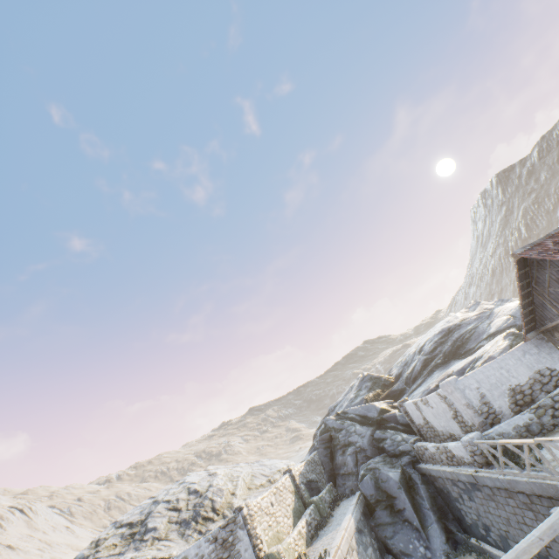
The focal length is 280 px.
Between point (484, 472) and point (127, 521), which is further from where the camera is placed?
point (127, 521)

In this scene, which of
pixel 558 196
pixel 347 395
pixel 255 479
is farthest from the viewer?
pixel 558 196

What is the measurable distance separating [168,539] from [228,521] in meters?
7.82

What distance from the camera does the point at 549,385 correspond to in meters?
12.0

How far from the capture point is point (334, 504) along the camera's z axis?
18.3 m

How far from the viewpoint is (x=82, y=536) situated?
57.7 m

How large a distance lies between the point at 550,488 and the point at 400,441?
10959 millimetres

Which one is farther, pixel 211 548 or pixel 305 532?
pixel 305 532

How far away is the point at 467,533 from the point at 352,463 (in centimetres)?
668

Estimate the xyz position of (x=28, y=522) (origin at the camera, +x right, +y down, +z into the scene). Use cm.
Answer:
(-4961, 4806, 5522)

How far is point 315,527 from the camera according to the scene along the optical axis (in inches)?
617

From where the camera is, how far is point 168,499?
2128cm

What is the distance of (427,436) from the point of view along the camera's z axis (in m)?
16.4

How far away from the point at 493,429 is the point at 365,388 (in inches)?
666

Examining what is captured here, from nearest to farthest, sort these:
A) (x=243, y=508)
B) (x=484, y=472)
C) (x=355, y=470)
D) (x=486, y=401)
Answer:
1. (x=484, y=472)
2. (x=486, y=401)
3. (x=243, y=508)
4. (x=355, y=470)

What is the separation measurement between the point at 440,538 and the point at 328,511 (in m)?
6.62

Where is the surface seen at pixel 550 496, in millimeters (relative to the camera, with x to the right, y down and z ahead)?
(8157, 6528, 8406)

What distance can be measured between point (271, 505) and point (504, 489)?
35.9 feet

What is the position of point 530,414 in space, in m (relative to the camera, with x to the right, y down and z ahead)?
(10.18, 5.47, 11.34)

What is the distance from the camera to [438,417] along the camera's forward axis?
1452 centimetres

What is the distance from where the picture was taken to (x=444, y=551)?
13406mm

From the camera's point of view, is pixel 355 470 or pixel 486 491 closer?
pixel 486 491

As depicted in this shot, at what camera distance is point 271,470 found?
2575 centimetres
